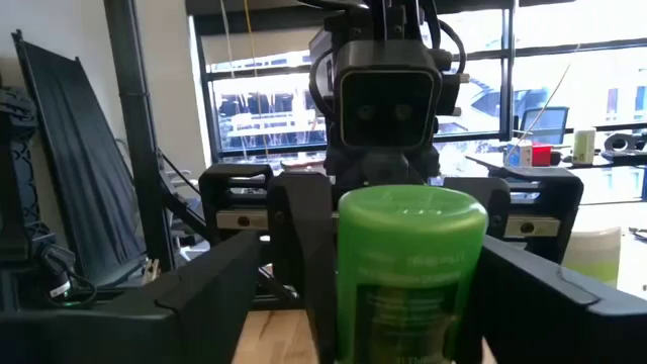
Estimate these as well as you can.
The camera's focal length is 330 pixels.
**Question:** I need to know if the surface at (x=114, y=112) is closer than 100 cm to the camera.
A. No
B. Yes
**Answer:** A. No

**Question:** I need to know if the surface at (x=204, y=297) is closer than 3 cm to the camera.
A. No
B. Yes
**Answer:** A. No

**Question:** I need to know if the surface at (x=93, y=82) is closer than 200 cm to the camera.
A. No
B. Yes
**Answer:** A. No

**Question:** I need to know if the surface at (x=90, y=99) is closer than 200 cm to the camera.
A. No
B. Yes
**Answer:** A. No

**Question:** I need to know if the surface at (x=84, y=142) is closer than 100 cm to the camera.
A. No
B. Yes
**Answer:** A. No

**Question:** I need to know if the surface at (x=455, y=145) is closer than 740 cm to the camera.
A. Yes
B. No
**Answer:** A. Yes

